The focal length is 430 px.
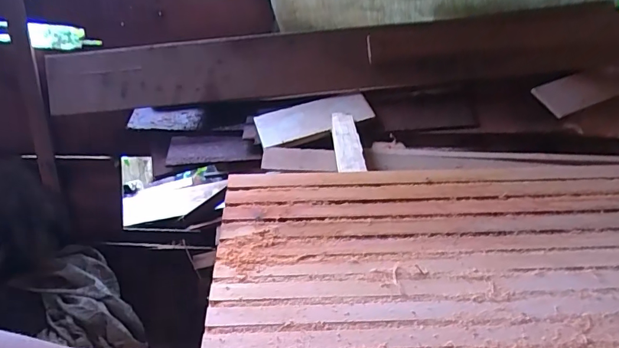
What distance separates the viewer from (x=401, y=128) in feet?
3.015

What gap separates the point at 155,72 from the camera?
3.043ft

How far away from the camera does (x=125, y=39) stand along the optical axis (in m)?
1.108

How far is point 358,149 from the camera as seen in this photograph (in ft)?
2.542

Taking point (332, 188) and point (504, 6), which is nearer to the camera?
point (332, 188)

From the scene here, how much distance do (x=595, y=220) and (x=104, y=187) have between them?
3.975 feet

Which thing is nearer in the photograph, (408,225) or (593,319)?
(593,319)

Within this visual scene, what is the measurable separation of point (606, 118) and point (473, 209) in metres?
0.557

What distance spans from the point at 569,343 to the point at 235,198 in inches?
16.57

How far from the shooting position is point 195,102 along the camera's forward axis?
963 millimetres

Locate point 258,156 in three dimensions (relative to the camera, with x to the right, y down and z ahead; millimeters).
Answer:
(-110, -39, 927)

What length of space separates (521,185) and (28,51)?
1.125 meters

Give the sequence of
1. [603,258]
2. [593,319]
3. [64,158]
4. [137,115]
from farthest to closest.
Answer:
1. [64,158]
2. [137,115]
3. [603,258]
4. [593,319]

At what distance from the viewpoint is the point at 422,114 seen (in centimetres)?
93.1

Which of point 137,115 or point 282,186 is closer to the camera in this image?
point 282,186

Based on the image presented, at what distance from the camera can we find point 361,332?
44.2cm

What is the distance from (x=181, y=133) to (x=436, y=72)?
1.953 feet

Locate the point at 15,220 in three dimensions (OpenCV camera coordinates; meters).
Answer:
(-0.859, 0.137, 1.256)

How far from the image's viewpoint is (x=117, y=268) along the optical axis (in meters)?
1.272

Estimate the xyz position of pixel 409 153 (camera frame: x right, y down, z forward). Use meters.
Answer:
(0.203, -0.042, 0.870)

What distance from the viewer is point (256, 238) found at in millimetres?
538

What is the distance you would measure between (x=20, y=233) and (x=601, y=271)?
55.25 inches

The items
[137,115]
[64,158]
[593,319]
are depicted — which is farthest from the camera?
[64,158]
